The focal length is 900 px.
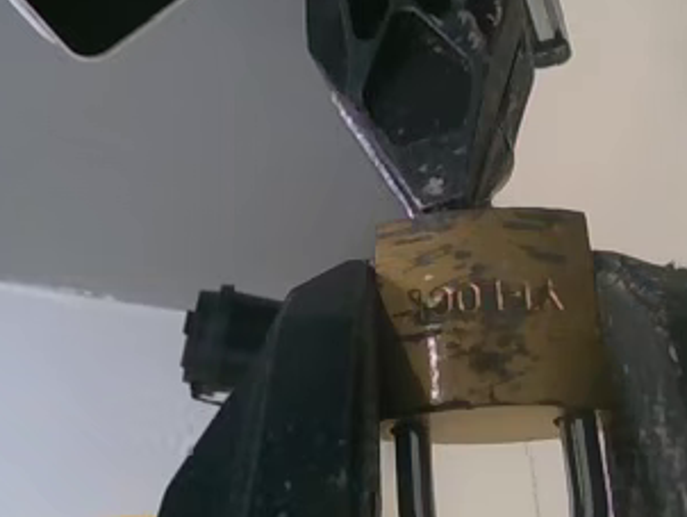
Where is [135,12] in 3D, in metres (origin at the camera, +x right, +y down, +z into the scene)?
(-0.043, -0.051, 0.188)

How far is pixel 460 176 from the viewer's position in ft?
0.351

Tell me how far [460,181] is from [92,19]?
0.109 meters

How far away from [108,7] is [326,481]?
145mm

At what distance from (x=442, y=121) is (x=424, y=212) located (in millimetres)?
11

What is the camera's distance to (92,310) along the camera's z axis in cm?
104.5

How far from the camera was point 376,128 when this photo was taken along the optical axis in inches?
4.35

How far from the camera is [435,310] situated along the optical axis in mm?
94

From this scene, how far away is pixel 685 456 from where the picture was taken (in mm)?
67

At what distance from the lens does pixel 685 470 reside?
0.067 metres

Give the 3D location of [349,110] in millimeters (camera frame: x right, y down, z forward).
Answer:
(1, -18, 113)

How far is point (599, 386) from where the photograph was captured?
0.088 meters

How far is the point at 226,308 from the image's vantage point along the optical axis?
0.747m

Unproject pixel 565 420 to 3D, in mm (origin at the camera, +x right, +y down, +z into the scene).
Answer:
(23, 17, 92)

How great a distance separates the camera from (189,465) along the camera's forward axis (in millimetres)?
73
